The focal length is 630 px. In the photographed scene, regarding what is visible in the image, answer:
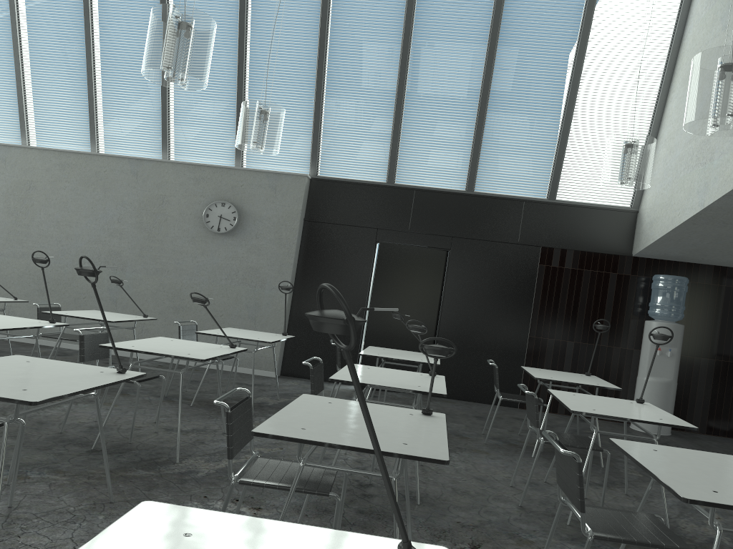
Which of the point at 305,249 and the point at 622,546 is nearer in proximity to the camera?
the point at 622,546

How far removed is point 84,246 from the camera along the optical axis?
8117 mm

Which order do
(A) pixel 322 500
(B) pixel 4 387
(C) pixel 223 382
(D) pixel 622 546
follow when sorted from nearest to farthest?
(B) pixel 4 387 → (D) pixel 622 546 → (A) pixel 322 500 → (C) pixel 223 382

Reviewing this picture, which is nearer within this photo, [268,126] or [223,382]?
[268,126]

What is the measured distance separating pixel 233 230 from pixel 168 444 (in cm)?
401

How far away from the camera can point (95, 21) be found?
7.91 meters

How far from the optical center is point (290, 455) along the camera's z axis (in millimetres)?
4396

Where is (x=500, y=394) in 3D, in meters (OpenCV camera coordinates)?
(1.18, 1.06, 5.62)

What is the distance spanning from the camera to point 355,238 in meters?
7.96

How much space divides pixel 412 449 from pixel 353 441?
21 centimetres

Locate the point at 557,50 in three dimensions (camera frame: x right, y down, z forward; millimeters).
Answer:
(2195, -2572, 7276)

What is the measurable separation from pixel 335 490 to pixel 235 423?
1.46 m

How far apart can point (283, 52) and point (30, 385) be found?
6089 mm

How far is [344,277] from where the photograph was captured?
7952 millimetres

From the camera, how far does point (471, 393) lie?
25.4 feet

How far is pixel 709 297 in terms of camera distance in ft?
24.5

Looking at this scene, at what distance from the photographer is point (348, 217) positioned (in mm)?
7973

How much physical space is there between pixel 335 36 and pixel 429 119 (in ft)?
4.89

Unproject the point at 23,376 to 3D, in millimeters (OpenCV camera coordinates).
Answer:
(-1461, 435, 2707)

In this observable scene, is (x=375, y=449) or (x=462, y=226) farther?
(x=462, y=226)

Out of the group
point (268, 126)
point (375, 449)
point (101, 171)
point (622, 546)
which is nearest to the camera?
point (375, 449)

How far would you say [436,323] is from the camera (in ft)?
25.8

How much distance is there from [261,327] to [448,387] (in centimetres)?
241
